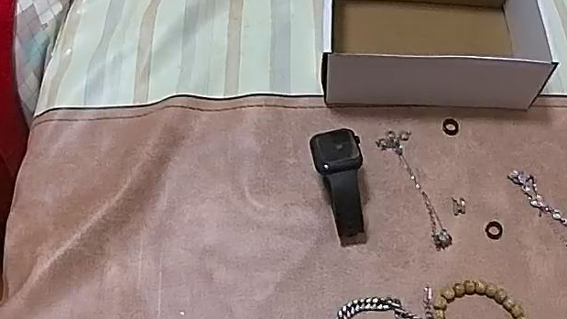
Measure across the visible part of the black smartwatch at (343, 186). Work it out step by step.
Real span ≈ 7.7 cm
Endpoints: (332, 130), (353, 237)
Span in the image = √((353 − 332)² + (237 − 130)²) = 109 px
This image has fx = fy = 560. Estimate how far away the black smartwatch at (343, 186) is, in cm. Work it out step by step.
Depth = focal length × real span / span in the image = 560 × 7.7 / 109 = 39.6 cm
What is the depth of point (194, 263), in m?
0.397
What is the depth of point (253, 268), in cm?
39.8
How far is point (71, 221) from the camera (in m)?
0.400
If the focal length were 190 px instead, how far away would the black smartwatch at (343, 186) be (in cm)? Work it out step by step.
Depth = focal length × real span / span in the image = 190 × 7.7 / 109 = 13.4 cm
